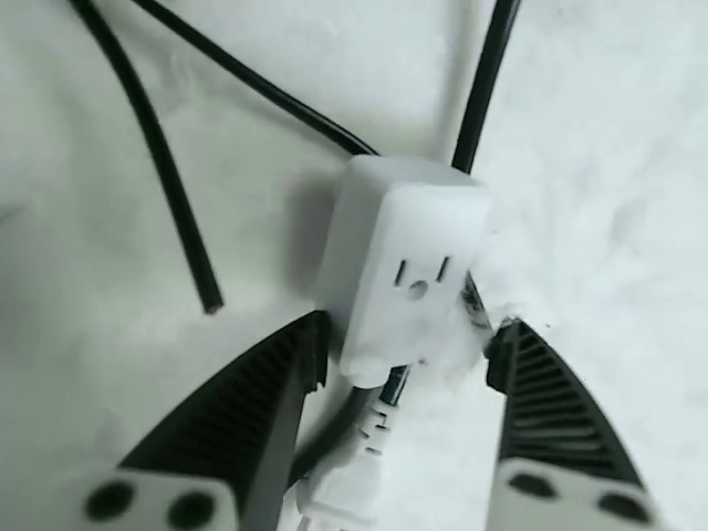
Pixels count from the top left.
Does the camera see the spot at pixel x=229, y=220 at a greater distance than the spot at pixel x=397, y=214? True or false?
True.
How far back from the lens is the white outlet block at x=409, y=266?
~11.3 cm.
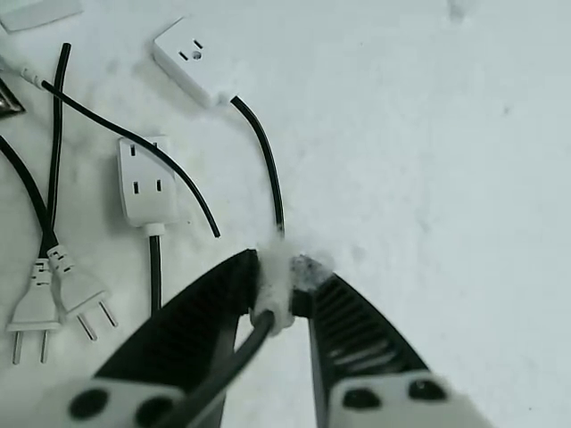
Does the camera see the spot at pixel x=505, y=147 at a greater distance than the spot at pixel x=107, y=234? True or false?
True.
How far back from the lens is the spot at pixel x=360, y=263?
~25.2 cm.
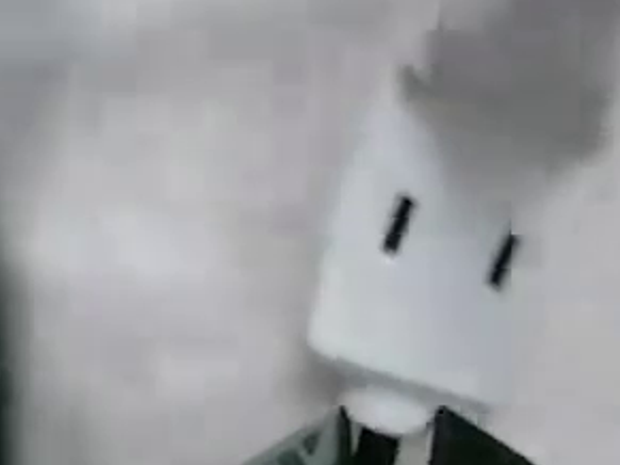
How far back from the lens is the spot at pixel x=120, y=323?
~12.9 cm.
